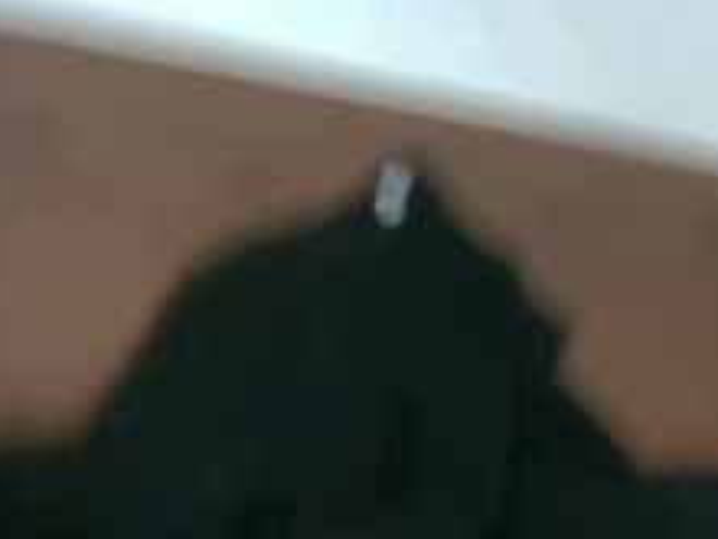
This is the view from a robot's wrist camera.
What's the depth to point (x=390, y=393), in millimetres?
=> 521
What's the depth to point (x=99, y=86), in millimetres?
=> 632
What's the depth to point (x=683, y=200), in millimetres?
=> 761
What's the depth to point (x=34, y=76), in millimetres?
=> 620
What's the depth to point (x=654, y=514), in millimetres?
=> 514
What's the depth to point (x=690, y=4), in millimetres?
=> 689
